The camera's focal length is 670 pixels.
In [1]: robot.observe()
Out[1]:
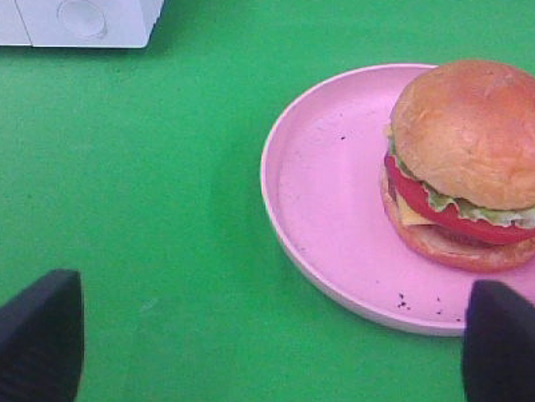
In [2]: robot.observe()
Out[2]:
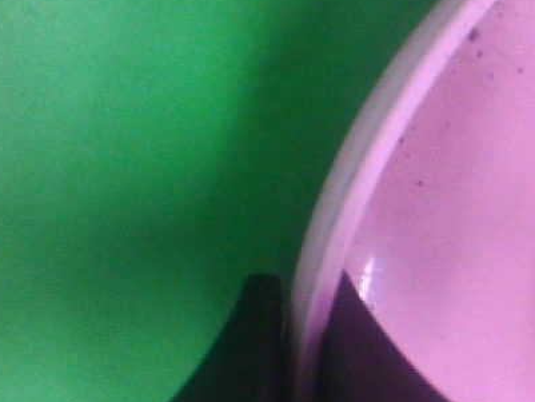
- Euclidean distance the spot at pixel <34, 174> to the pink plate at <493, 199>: 8.4 centimetres
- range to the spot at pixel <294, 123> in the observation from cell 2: 12.1 centimetres
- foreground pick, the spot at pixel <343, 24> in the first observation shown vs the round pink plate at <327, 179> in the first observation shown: the round pink plate at <327, 179> in the first observation shown
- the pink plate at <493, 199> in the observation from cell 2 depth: 12.7 centimetres
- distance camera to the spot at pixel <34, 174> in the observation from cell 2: 11.4 centimetres
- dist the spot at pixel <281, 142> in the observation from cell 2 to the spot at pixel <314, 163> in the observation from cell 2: 0.8 centimetres
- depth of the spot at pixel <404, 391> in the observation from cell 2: 8.2 centimetres
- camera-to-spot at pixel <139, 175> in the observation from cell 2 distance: 11.8 centimetres
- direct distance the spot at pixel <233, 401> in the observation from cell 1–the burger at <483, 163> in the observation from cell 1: 18.2 centimetres
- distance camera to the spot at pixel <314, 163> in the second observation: 12.4 centimetres
